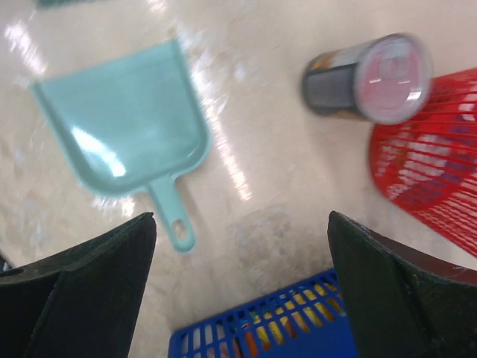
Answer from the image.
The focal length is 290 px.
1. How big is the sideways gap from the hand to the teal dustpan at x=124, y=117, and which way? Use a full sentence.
The side-to-side move that centers the gripper on the teal dustpan at x=124, y=117 is 0.122 meters to the left.
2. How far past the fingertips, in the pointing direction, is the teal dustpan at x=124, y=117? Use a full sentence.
The gripper's remaining advance to be level with the teal dustpan at x=124, y=117 is 0.162 meters.
